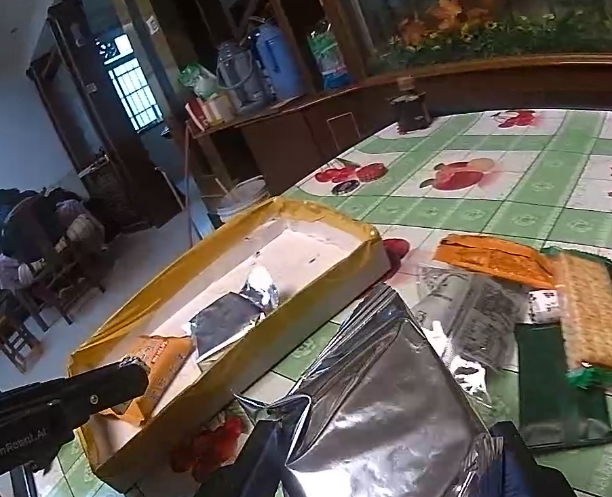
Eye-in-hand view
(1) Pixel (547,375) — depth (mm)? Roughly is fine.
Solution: 185 mm
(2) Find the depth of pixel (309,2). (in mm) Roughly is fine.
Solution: 1538 mm
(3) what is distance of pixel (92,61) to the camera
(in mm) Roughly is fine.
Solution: 3223 mm
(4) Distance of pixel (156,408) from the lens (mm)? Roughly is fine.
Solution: 317 mm
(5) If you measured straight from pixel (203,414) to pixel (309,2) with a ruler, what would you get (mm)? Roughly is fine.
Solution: 1709 mm
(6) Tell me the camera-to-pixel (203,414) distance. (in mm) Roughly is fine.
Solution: 275 mm
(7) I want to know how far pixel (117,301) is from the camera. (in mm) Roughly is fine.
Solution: 2780 mm
